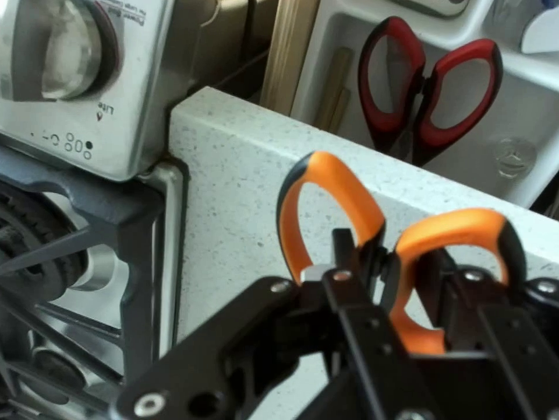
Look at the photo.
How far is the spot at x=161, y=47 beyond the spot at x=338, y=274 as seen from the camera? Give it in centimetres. 8.9
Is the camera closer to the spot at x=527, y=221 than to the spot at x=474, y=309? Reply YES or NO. NO
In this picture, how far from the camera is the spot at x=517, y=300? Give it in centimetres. 11.9
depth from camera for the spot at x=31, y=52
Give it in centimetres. 20.1
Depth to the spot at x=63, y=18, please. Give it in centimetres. 20.3
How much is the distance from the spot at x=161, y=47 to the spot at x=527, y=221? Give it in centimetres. 21.0
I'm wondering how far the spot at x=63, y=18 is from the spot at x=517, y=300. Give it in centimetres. 21.9
